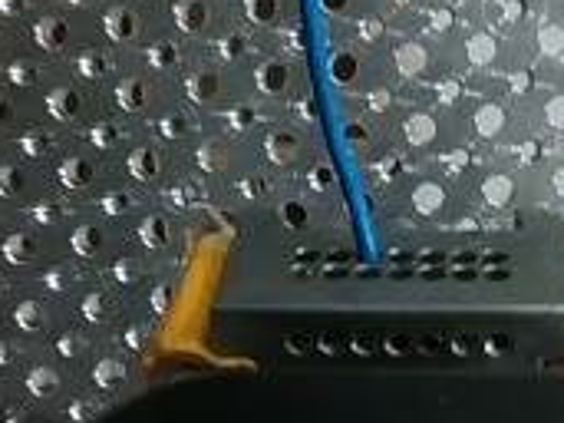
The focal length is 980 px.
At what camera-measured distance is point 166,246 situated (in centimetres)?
29.2

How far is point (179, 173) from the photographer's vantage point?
0.289 metres

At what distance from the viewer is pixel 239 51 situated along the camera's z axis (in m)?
0.283

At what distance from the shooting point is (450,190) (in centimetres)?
27.8

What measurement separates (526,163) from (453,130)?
0.023m

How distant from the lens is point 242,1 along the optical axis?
0.280 m

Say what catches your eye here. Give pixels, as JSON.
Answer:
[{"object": "blue cable", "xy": [318, 51]}, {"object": "black connector", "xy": [390, 289]}]

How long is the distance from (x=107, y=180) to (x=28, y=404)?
0.236ft

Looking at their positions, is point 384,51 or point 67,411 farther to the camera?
point 67,411

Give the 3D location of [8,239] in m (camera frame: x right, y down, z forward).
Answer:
(-0.079, 0.008, 0.299)

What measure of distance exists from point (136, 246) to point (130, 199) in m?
0.014

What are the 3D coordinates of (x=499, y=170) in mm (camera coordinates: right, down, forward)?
(62, -12, 275)

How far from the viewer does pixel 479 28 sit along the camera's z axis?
0.271 meters

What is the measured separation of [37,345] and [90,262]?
0.098 ft

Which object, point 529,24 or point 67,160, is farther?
point 67,160

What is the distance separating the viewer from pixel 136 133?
0.289m

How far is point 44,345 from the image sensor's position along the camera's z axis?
0.302 metres
